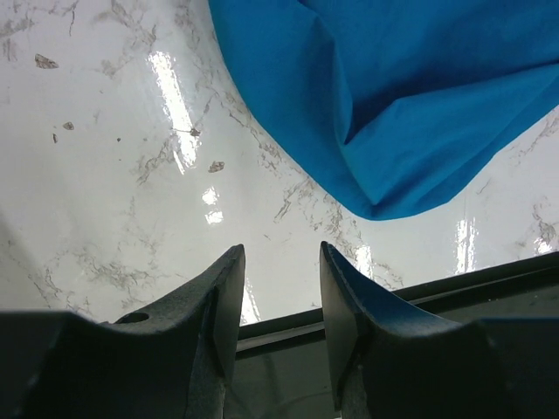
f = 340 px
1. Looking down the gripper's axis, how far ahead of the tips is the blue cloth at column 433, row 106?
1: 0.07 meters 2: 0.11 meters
1
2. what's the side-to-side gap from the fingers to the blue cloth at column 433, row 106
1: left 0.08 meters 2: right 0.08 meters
2
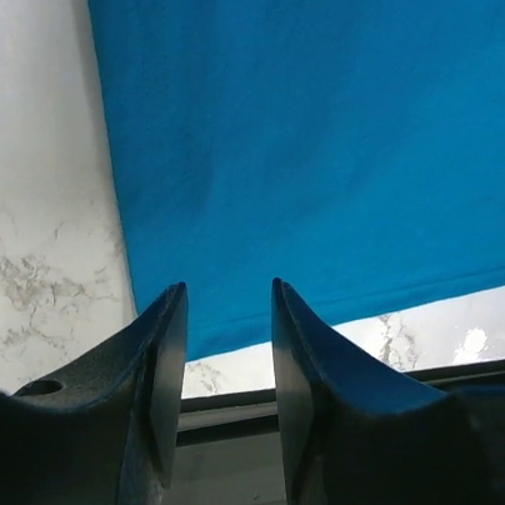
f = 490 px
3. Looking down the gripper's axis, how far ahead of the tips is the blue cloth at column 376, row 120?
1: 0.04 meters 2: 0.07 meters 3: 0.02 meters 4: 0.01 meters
2
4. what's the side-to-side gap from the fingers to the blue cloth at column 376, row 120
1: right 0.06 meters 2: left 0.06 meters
1
